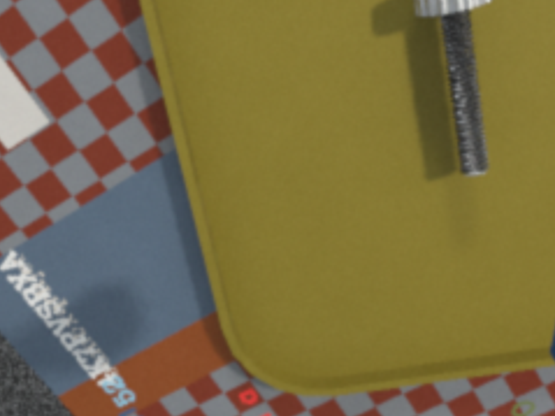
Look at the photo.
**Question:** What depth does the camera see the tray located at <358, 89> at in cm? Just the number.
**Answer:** 24.6

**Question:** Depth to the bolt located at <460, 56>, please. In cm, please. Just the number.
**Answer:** 22.6

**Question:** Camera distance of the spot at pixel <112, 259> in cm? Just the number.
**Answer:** 27.4

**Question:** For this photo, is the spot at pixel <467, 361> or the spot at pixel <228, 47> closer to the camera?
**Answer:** spot at pixel <228, 47>

